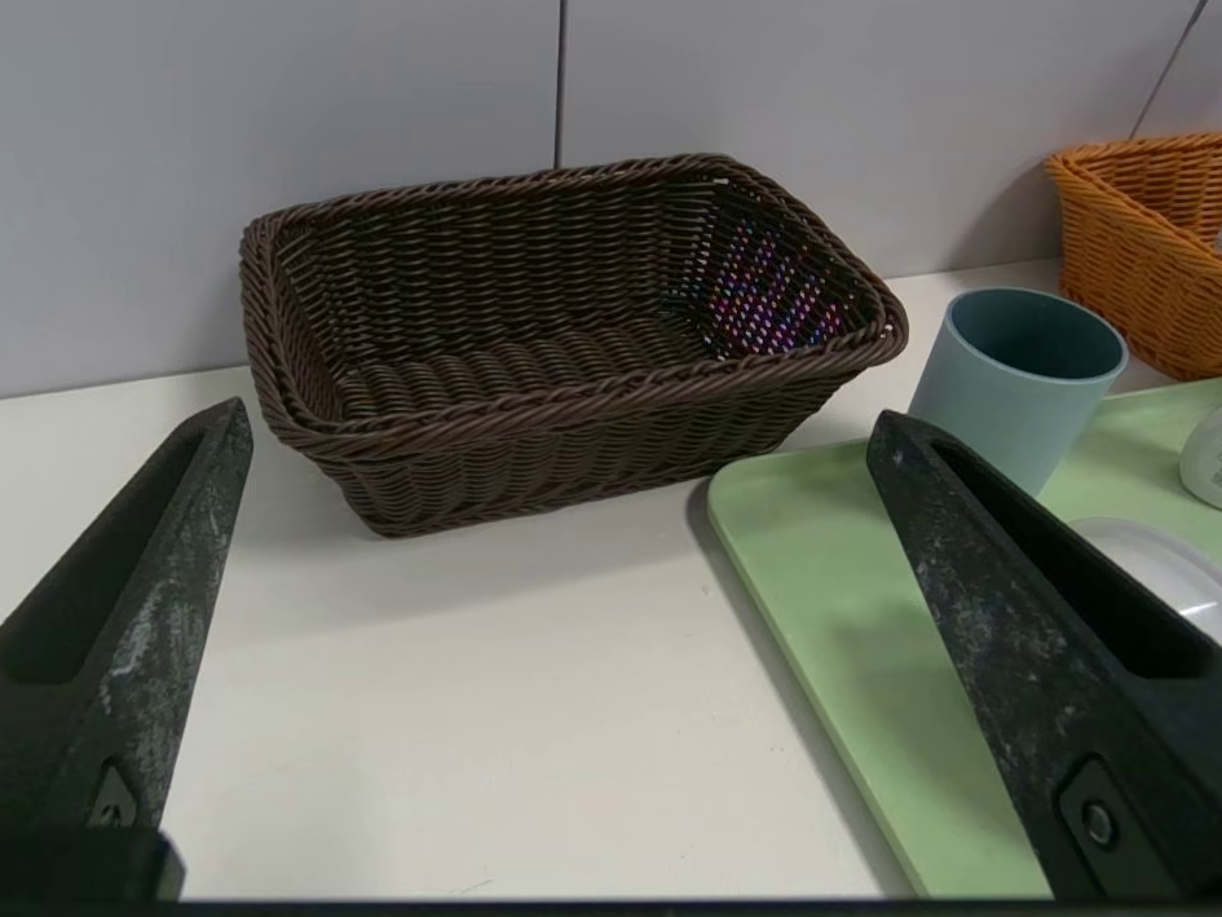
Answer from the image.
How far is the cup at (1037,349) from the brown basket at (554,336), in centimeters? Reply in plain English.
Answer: The distance is about 25.8 centimeters.
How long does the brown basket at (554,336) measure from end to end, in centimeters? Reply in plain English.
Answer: Somewhere around 29.4 centimeters.
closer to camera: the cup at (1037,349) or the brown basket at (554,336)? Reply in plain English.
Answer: the cup
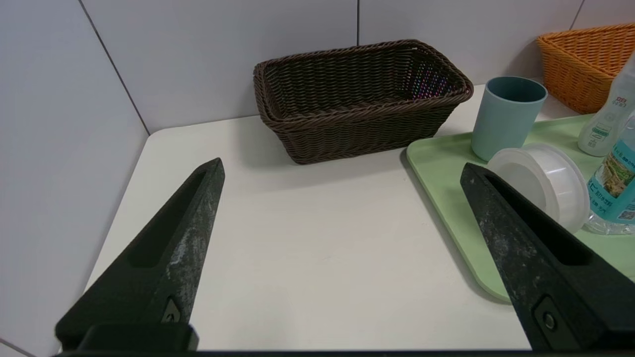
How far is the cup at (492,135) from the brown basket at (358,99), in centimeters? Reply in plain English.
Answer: The distance is about 24.5 centimeters.
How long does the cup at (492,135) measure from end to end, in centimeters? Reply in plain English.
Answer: Somewhere around 11.8 centimeters.
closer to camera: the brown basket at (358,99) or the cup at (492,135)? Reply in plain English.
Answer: the cup
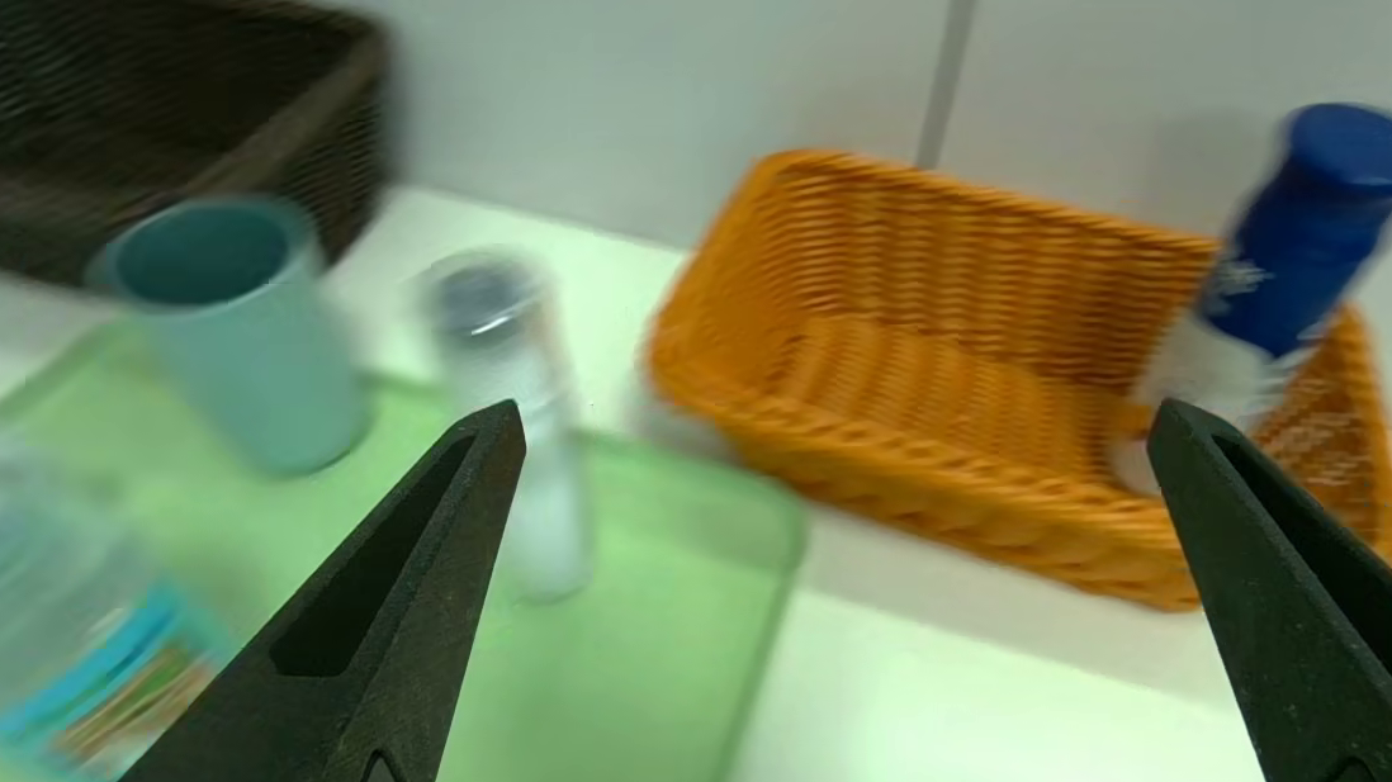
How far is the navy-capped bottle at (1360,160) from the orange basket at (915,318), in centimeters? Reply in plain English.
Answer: The distance is about 22.6 centimeters.
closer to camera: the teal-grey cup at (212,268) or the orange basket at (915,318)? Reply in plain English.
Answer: the teal-grey cup
